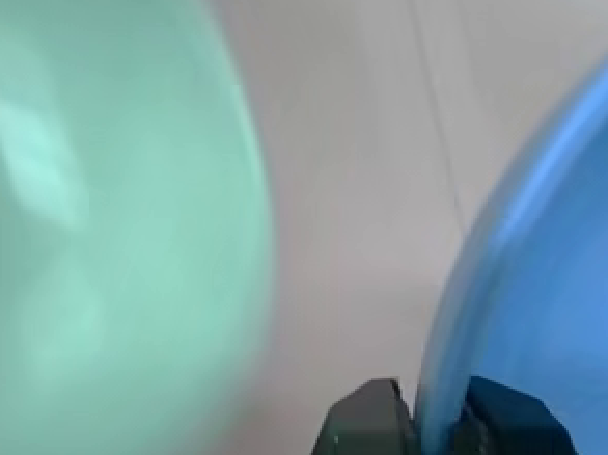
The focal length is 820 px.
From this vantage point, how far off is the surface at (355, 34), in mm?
About 319mm from the camera.
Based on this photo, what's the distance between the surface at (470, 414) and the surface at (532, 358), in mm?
I get 35mm.
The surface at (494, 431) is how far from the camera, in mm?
Roughly 74mm from the viewpoint.
